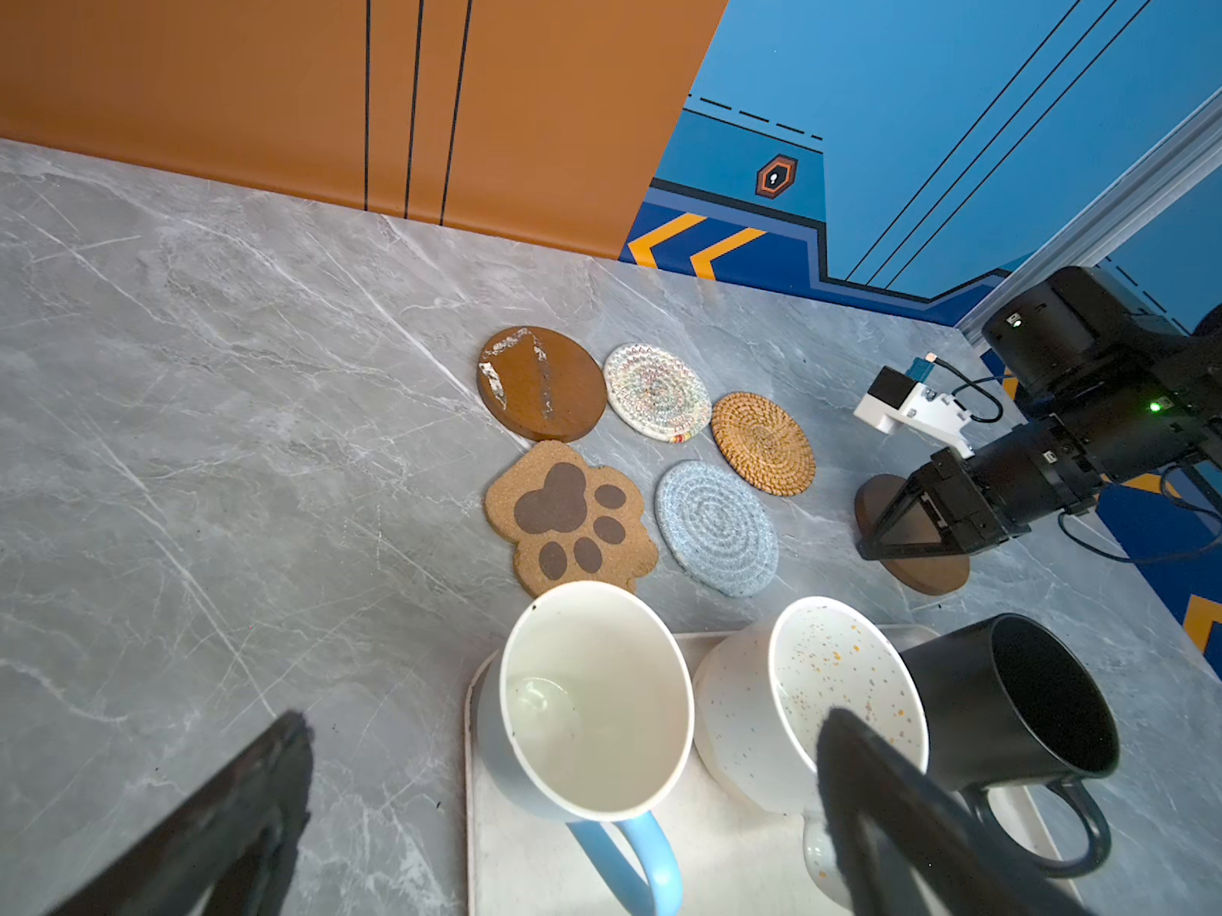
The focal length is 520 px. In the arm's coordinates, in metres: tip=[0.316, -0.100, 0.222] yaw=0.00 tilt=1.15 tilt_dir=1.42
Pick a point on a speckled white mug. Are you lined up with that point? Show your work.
Speckled white mug: at (808, 661)
Where the gripper would land if it went straight down: (424, 828)
Offset right in the image ≈ 0.213 m
Offset up in the image ≈ 0.078 m
Image right, in the arm's axes = (cos(yaw), sin(yaw)) = (cos(0.00), sin(0.00)) = (1.000, 0.000)
Image up, in the arm's axes = (-sin(yaw), cos(yaw)) = (0.000, 1.000)
Move = offset right * image right + offset up * image up = 0.213 * (1.000, 0.000) + 0.078 * (0.000, 1.000) = (0.213, 0.078) m
New position = tip + move = (0.316, -0.100) + (0.213, 0.078) = (0.529, -0.022) m
Distance to move = sqrt(0.213^2 + 0.078^2) = 0.227 m
Lined up (within 0.02 m)? 0.227 >= 0.02, so no
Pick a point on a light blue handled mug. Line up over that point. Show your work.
Light blue handled mug: at (582, 713)
Where the gripper would land if it went straight down: (424, 828)
Offset right in the image ≈ 0.078 m
Offset up in the image ≈ 0.050 m
Image right, in the arm's axes = (cos(yaw), sin(yaw)) = (cos(0.00), sin(0.00)) = (1.000, 0.000)
Image up, in the arm's axes = (-sin(yaw), cos(yaw)) = (0.000, 1.000)
Move = offset right * image right + offset up * image up = 0.078 * (1.000, 0.000) + 0.050 * (0.000, 1.000) = (0.078, 0.050) m
New position = tip + move = (0.316, -0.100) + (0.078, 0.050) = (0.394, -0.050) m
Distance to move = sqrt(0.078^2 + 0.050^2) = 0.093 m
Lined up to begin with (within 0.02 m)? 0.093 >= 0.02, so no
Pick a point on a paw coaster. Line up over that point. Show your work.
Paw coaster: at (562, 508)
Where the gripper would land if it went straight down: (424, 828)
Offset right in the image ≈ 0.067 m
Offset up in the image ≈ 0.175 m
Image right, in the arm's axes = (cos(yaw), sin(yaw)) = (cos(0.00), sin(0.00)) = (1.000, 0.000)
Image up, in the arm's axes = (-sin(yaw), cos(yaw)) = (0.000, 1.000)
Move = offset right * image right + offset up * image up = 0.067 * (1.000, 0.000) + 0.175 * (0.000, 1.000) = (0.067, 0.175) m
New position = tip + move = (0.316, -0.100) + (0.067, 0.175) = (0.383, 0.075) m
Distance to move = sqrt(0.067^2 + 0.175^2) = 0.187 m
Lined up to begin with (within 0.02 m)? 0.187 >= 0.02, so no
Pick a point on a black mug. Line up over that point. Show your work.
Black mug: at (1012, 722)
Where the gripper would land if it went straight down: (424, 828)
Offset right in the image ≈ 0.292 m
Offset up in the image ≈ 0.040 m
Image right, in the arm's axes = (cos(yaw), sin(yaw)) = (cos(0.00), sin(0.00)) = (1.000, 0.000)
Image up, in the arm's axes = (-sin(yaw), cos(yaw)) = (0.000, 1.000)
Move = offset right * image right + offset up * image up = 0.292 * (1.000, 0.000) + 0.040 * (0.000, 1.000) = (0.292, 0.040) m
New position = tip + move = (0.316, -0.100) + (0.292, 0.040) = (0.608, -0.060) m
Distance to move = sqrt(0.292^2 + 0.040^2) = 0.295 m
Lined up to begin with (within 0.02 m)? 0.295 >= 0.02, so no
